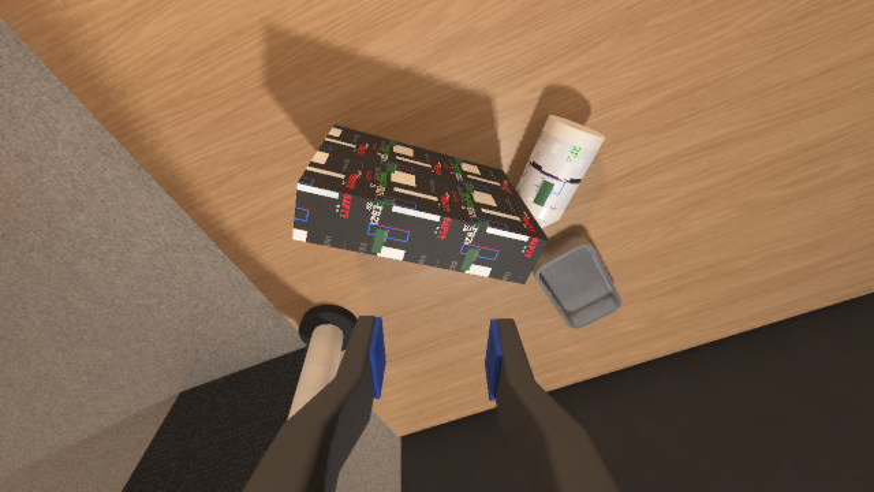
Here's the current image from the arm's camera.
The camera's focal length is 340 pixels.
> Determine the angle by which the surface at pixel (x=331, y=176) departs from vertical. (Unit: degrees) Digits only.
0
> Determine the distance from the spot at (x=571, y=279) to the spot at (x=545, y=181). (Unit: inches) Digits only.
8.5
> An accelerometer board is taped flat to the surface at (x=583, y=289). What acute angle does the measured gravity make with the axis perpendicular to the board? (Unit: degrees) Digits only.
0
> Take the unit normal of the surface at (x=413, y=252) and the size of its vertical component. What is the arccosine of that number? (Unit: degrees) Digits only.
0
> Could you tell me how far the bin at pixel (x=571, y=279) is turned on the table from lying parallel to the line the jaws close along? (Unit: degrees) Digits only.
54
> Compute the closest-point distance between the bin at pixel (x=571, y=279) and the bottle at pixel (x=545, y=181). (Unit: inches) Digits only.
2.0
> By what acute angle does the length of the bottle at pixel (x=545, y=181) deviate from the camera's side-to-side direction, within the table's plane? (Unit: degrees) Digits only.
73
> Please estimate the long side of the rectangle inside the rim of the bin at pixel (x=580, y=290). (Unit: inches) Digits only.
5.8
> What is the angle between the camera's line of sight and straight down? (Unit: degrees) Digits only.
34
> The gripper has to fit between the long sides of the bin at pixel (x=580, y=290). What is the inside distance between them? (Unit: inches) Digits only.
3.1
